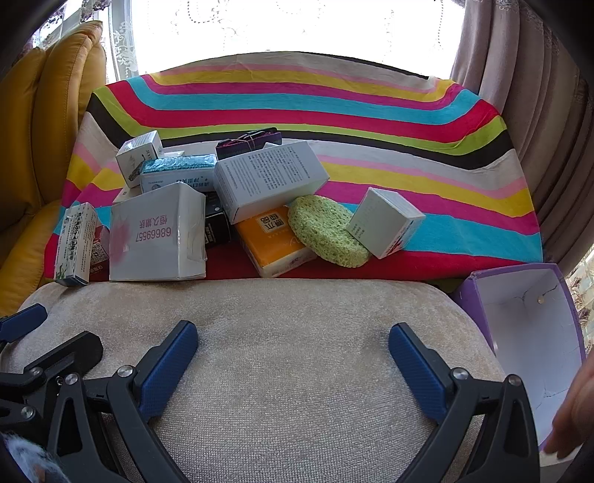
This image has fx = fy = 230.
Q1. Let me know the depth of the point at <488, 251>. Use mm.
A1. 213 mm

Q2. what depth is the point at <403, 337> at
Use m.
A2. 0.09 m

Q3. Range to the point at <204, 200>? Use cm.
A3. 16 cm

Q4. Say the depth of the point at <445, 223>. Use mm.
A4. 236 mm

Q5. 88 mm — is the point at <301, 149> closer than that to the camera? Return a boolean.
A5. False

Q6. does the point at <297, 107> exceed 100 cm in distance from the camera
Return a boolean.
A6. False

